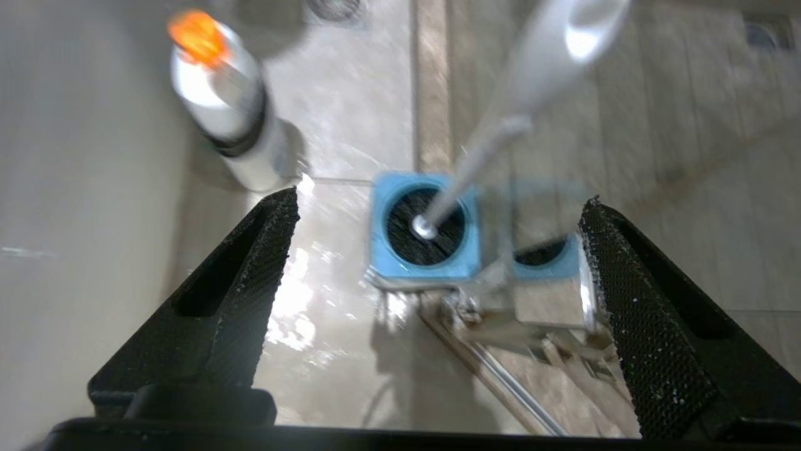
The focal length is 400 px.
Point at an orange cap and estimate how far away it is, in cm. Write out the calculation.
Pixel: (196, 33)
Opposite edges: (183, 49), (217, 25)
Size in pixels = sqrt((217 - 183)^2 + (49 - 25)^2) = 42 px
True size ≈ 3.1 cm
Distance = focal length * true size / size in pixels = 400 * 3.1 / 42 = 29.5 cm
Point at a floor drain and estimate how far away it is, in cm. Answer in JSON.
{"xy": [768, 29], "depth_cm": 71.9}
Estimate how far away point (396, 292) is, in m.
0.542
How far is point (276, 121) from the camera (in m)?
0.456
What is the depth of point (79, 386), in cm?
37.2
